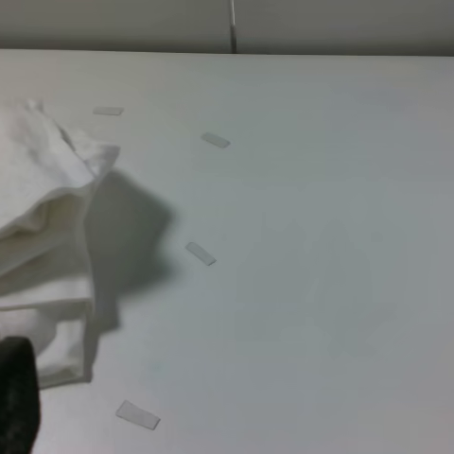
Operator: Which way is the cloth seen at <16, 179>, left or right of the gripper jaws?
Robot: Left
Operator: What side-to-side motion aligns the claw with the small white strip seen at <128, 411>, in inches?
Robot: 2.6 inches to the left
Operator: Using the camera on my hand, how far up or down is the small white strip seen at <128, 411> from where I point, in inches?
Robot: 5.9 inches down
